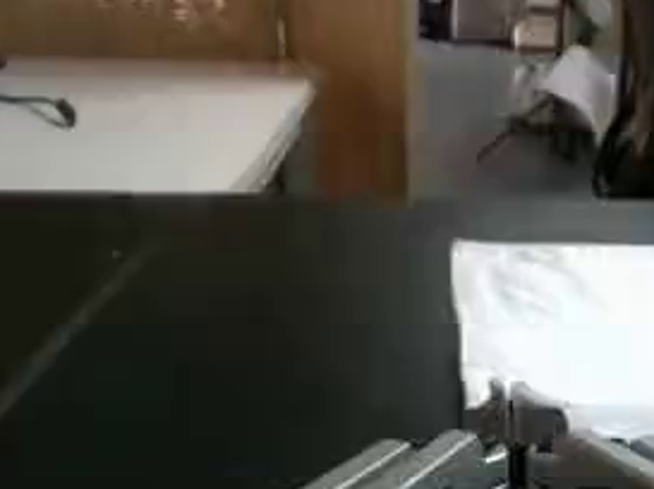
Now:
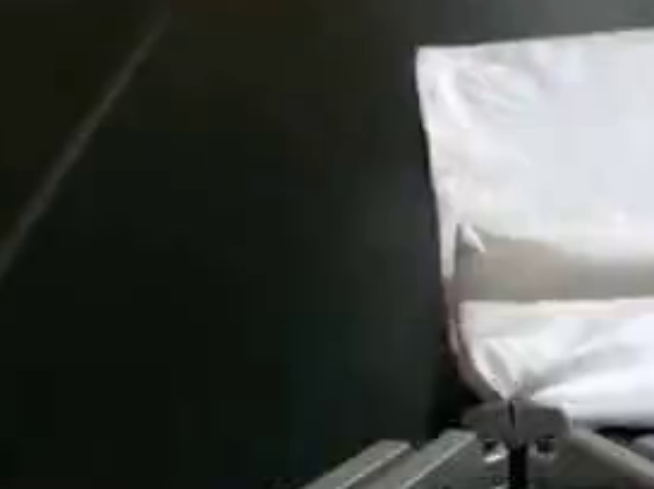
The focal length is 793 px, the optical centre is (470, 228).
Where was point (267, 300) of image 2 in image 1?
out of view
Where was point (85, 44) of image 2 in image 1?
[38, 275]
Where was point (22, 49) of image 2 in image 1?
out of view
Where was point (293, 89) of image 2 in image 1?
[289, 375]
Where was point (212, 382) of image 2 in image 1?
out of view
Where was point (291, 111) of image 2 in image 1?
[282, 411]
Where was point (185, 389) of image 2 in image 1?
out of view
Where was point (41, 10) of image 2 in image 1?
[3, 223]
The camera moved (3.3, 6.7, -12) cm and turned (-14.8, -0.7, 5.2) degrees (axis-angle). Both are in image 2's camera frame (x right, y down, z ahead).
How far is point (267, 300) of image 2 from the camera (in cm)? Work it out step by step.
In image 1: out of view, so can't triangulate
Depth ≈ 34.2 cm
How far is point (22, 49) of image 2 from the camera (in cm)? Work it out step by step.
In image 1: out of view, so can't triangulate
Depth ≈ 59.0 cm
